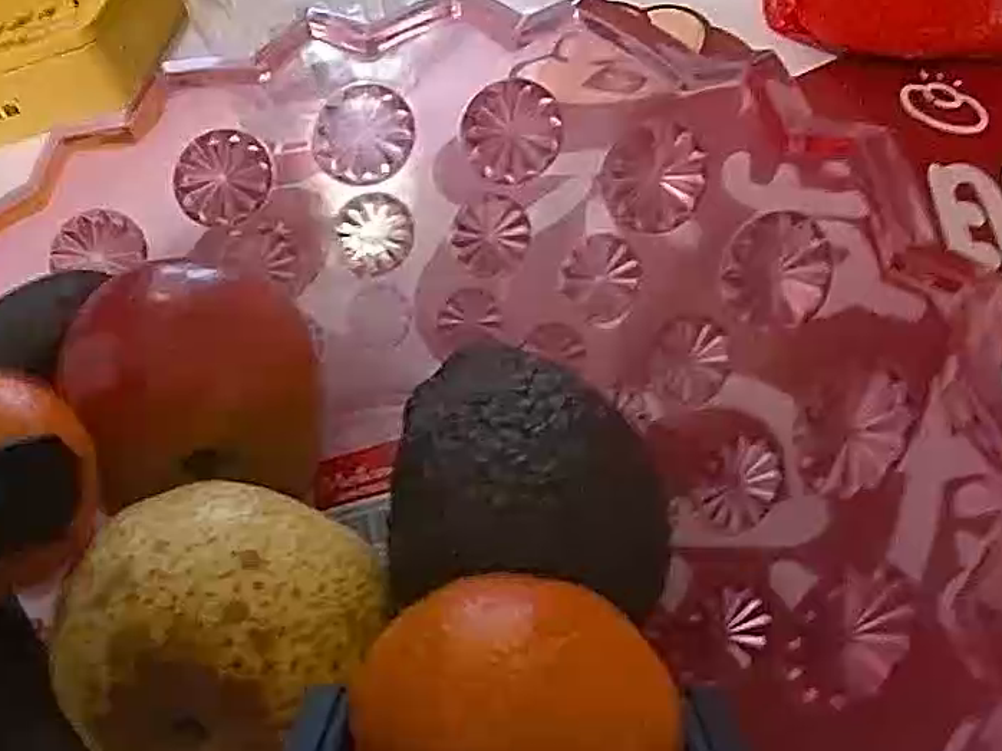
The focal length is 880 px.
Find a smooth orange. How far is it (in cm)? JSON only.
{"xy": [513, 712], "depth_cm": 10.3}
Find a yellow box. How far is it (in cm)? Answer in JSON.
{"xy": [66, 39], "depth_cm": 30.4}
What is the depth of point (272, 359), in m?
0.18
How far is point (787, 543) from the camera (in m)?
0.17
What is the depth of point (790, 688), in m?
0.15
